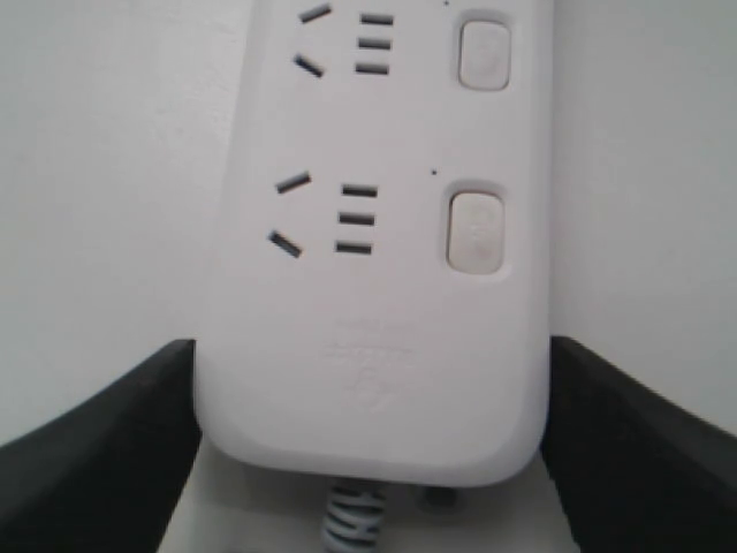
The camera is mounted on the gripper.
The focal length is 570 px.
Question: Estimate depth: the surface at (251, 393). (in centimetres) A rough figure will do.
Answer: 11cm.

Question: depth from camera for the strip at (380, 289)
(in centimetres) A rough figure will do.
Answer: 11cm.

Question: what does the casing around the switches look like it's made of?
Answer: it looks like smooth white plastic.

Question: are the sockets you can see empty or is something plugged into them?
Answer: empty, nothing plugged in

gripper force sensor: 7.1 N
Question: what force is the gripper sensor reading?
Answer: 7.1 N

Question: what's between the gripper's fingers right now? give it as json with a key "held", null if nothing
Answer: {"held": "white power strip"}

